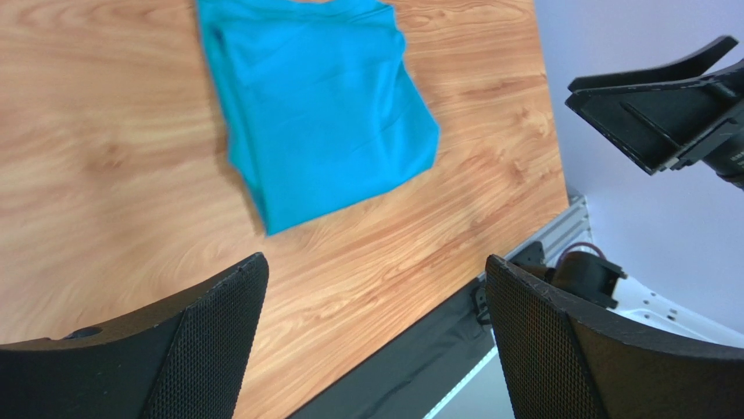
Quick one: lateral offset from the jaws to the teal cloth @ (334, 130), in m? 0.043 m to the left
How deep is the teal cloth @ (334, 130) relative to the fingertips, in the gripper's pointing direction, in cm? 22.0 cm
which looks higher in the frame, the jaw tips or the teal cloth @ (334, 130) the teal cloth @ (334, 130)
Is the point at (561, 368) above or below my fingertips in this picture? below
